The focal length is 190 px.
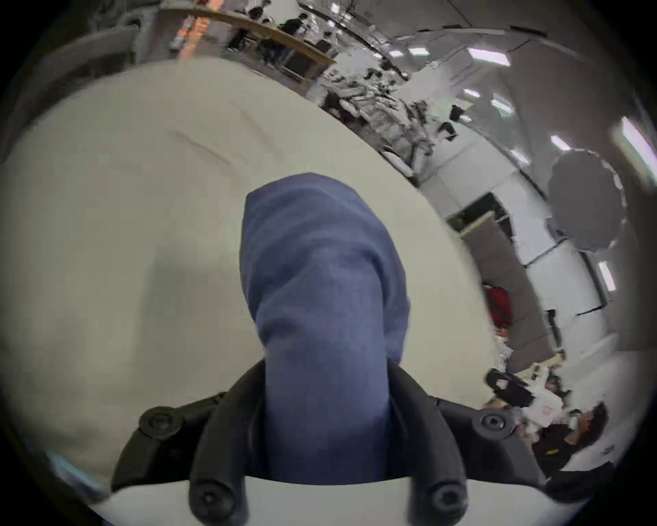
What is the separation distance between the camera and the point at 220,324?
0.133m

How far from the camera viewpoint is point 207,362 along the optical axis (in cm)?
11.5

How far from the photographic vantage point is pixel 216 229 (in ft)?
0.541

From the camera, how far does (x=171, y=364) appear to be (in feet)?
0.318

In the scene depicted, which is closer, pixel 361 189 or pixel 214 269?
pixel 214 269

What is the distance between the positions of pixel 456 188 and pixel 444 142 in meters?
1.202

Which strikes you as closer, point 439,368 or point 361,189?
point 439,368

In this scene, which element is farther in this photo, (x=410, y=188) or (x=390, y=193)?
(x=410, y=188)

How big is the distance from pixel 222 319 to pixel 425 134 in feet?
8.787

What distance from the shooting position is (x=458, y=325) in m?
0.437

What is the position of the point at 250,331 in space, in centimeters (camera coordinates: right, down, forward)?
(-6.4, 5.5, 14.4)

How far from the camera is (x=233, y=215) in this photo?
0.184 metres

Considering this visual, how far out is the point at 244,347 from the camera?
0.136 m

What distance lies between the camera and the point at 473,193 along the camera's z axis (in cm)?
231.5

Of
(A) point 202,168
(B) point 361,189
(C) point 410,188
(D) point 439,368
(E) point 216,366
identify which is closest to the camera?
(E) point 216,366

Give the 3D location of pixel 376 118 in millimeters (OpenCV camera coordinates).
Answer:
(1076, -3272, 3498)

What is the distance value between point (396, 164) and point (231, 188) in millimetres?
2544

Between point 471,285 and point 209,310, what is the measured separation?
1046 mm

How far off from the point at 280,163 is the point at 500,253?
1514 millimetres

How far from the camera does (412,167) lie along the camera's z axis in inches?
93.13

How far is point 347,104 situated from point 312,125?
3.185 meters

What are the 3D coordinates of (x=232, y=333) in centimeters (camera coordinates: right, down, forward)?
(-7.6, 5.4, 13.5)

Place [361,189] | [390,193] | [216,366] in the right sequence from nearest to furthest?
[216,366]
[361,189]
[390,193]
